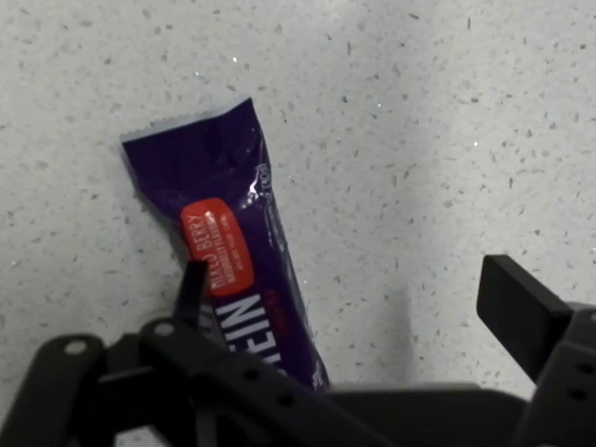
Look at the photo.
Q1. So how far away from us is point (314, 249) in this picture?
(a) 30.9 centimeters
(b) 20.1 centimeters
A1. (b)

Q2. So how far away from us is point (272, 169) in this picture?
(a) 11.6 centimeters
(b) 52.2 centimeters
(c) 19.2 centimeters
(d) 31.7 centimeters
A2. (c)

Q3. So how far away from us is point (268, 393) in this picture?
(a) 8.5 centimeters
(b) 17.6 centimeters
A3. (a)

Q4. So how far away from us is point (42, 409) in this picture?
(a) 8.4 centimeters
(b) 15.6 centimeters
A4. (a)

